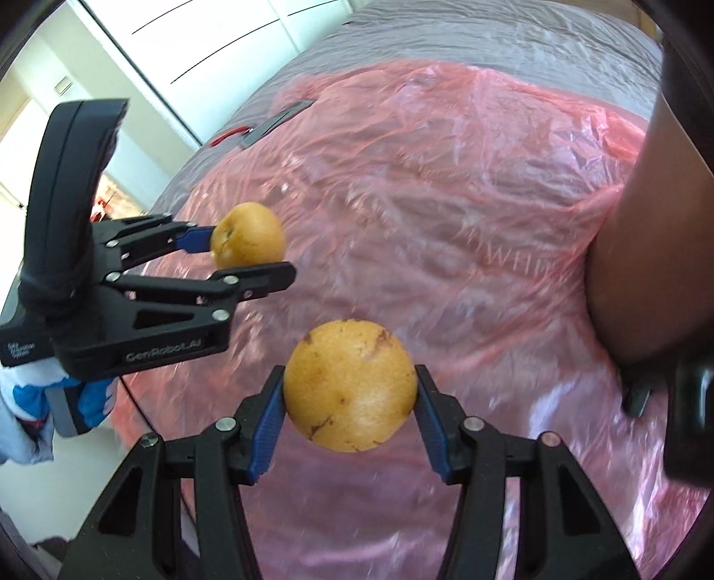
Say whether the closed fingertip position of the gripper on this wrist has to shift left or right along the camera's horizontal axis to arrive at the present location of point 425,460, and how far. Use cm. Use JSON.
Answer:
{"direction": "right", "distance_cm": 4.3}

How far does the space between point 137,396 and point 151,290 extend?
0.244 m

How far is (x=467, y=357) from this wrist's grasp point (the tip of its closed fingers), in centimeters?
7.6

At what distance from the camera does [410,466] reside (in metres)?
0.136

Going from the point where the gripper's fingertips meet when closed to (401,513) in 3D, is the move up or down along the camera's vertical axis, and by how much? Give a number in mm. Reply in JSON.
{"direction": "down", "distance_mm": 90}

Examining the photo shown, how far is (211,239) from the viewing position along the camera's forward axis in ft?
0.517

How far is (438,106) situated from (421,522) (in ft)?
1.227

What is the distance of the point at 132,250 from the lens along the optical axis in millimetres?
127

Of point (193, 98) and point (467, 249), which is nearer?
point (467, 249)

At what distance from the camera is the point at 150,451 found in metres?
0.057

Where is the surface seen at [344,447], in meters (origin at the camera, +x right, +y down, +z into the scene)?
(-0.002, 0.055, 0.092)

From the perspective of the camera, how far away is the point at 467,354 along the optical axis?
15.6 centimetres

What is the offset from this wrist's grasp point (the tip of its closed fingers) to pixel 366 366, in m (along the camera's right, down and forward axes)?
(0.005, -0.014, -0.038)

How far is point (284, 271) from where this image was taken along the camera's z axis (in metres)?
0.157

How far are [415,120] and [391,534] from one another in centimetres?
36.2

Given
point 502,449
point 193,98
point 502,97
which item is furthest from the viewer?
point 193,98

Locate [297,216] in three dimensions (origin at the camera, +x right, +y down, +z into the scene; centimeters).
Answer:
(-4.9, -8.1, 25.4)

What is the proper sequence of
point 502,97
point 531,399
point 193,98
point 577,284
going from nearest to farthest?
point 531,399
point 577,284
point 502,97
point 193,98

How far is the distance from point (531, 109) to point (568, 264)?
196 mm

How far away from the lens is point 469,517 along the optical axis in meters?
0.041

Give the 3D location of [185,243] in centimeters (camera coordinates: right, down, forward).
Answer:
(-11.0, -3.8, 15.9)

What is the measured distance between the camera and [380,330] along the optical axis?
0.103 metres

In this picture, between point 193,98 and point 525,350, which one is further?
point 193,98

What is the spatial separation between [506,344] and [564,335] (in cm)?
4.4

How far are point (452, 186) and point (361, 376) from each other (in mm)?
184

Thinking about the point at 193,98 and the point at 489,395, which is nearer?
the point at 489,395

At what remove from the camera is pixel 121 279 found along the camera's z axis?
94 millimetres
